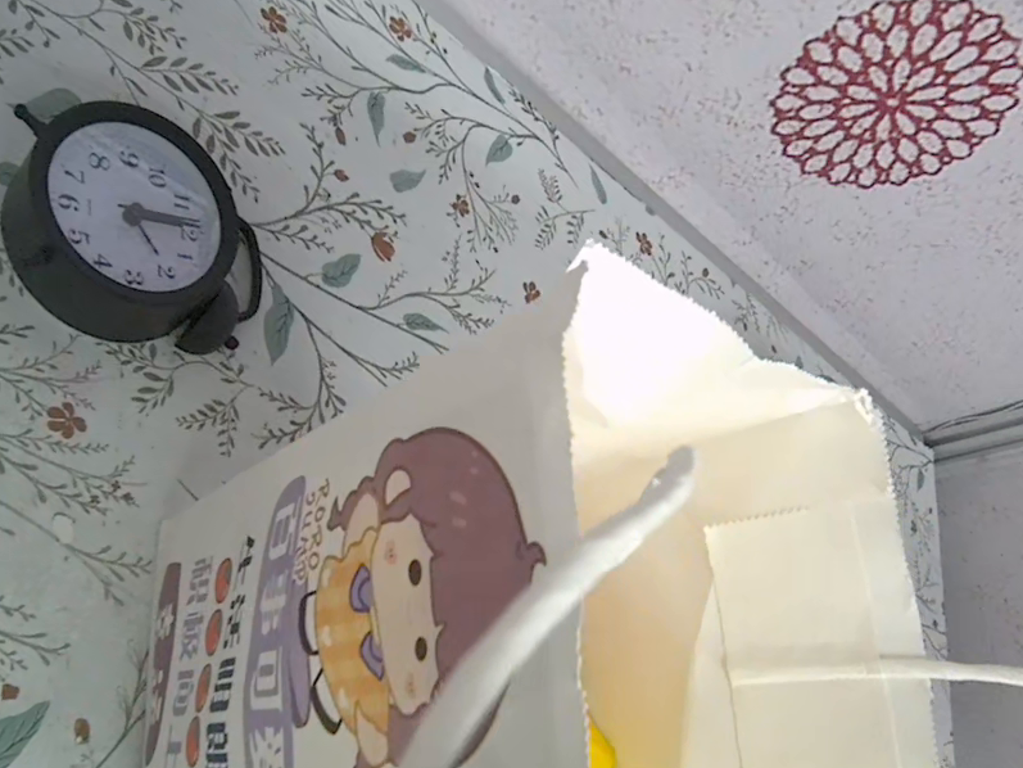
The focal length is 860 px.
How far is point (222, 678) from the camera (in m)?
0.269
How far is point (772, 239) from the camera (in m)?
0.776
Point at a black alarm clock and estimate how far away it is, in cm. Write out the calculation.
Position in the image: (126, 230)
Endpoints: (119, 340), (150, 112)
Span in pixels = √((150 - 119)² + (340 - 112)²) = 230 px
Physical span ≈ 9.4 cm
Distance from the camera = focal length × physical span / span in pixels = 860 × 9.4 / 230 = 35.1 cm
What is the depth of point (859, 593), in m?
0.240
